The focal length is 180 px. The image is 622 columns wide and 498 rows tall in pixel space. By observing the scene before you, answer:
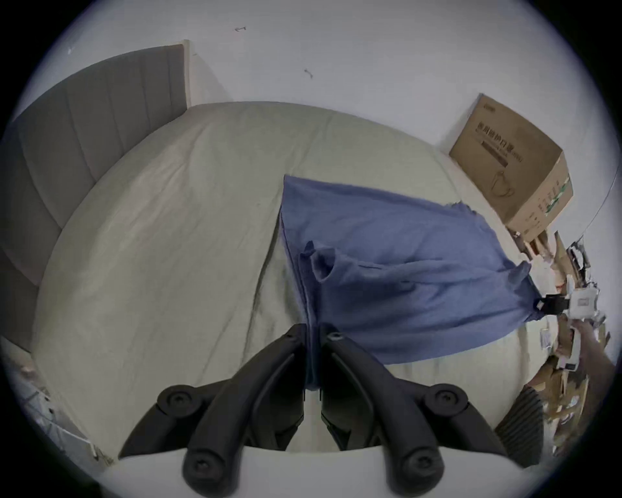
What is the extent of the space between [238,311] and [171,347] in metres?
0.09

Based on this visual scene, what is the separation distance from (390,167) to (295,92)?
625mm

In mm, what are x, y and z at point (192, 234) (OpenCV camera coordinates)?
(-164, -21, 219)

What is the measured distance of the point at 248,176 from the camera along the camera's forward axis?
1.002 ft

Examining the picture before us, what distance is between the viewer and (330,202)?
0.29 metres

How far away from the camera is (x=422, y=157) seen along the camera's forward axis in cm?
58.4

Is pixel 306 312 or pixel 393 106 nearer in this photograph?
pixel 306 312

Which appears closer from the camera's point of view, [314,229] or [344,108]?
[314,229]

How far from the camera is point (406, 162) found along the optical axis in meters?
0.50

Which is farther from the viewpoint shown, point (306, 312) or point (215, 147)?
point (215, 147)

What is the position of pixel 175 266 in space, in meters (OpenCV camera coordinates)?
(-0.170, 0.021, 0.190)

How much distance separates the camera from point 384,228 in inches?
11.03

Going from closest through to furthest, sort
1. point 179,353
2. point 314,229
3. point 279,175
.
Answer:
point 179,353
point 314,229
point 279,175

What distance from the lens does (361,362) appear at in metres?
0.07

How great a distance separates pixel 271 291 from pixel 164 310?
5.19 inches

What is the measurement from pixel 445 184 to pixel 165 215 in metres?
0.75

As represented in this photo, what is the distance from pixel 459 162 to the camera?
0.78 m

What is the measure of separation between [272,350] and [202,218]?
9.18 inches

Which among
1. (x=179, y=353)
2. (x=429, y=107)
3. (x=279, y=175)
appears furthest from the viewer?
(x=429, y=107)

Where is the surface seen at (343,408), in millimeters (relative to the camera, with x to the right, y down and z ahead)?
(15, 72, 62)

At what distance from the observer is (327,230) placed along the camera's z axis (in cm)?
26.0

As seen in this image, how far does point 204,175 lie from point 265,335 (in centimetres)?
29.8

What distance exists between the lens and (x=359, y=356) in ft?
0.23
